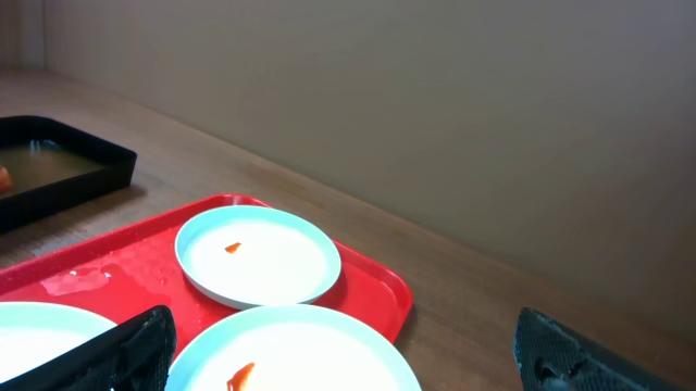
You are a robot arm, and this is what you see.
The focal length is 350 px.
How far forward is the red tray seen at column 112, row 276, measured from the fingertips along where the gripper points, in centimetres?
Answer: about 19.5 centimetres
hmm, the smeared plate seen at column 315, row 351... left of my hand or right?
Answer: left
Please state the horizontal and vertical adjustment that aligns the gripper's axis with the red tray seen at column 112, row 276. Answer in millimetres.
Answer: left by 221 millimetres, down by 137 millimetres
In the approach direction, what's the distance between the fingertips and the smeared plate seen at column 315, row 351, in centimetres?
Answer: about 15.7 centimetres
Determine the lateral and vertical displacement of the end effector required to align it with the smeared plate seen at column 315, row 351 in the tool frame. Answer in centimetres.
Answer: left by 2.7 centimetres, down by 18.8 centimetres
